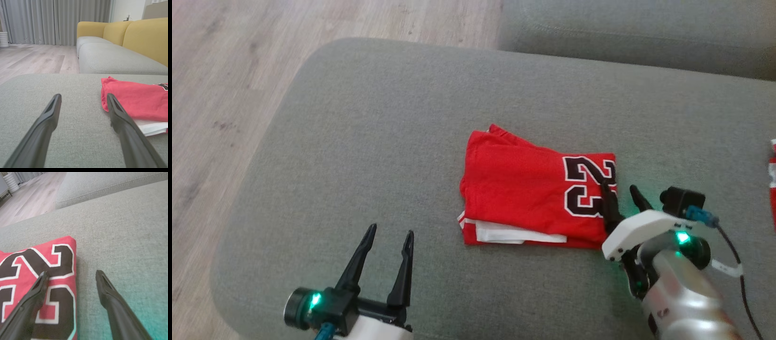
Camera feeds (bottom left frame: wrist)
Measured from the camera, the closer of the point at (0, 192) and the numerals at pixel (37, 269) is the numerals at pixel (37, 269).
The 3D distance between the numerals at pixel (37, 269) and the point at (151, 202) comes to 189 mm.
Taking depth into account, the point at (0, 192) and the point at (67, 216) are 2812 mm apart.
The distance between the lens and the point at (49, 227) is 229 mm.
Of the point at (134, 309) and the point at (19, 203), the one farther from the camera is the point at (19, 203).
